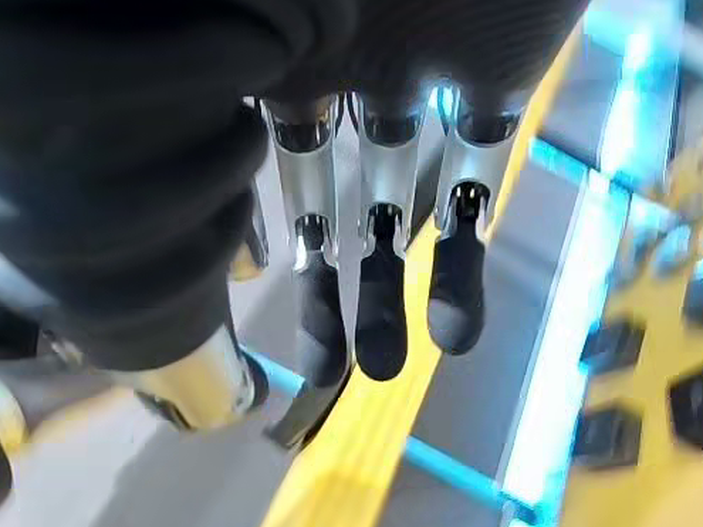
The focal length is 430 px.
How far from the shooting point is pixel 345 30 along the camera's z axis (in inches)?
2.78

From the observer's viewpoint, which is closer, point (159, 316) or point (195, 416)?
point (159, 316)

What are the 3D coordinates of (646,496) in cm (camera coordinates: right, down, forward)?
(40.8, 32.2, 57.1)

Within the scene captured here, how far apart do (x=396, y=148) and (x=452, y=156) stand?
16mm

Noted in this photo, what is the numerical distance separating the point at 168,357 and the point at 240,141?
4.8 centimetres

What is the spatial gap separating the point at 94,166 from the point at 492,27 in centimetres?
6.2

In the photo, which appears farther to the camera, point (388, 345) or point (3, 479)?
point (3, 479)

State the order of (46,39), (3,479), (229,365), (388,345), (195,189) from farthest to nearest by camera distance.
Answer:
1. (3,479)
2. (388,345)
3. (229,365)
4. (195,189)
5. (46,39)

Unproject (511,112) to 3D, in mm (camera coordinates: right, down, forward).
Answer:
(38, -35, 105)

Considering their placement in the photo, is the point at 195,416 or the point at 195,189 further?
the point at 195,416

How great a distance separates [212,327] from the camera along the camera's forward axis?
3.60 inches

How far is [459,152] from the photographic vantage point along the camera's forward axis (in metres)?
0.119

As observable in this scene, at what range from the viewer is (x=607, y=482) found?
644 mm

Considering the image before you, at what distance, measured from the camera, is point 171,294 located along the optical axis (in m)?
0.072

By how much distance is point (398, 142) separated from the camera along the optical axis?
12.4 centimetres

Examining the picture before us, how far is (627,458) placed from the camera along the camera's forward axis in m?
0.638

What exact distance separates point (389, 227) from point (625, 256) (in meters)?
1.041

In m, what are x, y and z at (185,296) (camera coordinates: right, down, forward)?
(-0.029, 0.006, 0.074)

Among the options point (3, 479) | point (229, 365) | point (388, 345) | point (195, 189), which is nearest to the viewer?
point (195, 189)

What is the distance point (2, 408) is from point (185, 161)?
254 mm

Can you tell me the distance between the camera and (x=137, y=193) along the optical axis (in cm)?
5.8

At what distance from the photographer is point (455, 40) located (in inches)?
2.95

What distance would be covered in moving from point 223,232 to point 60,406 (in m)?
0.248
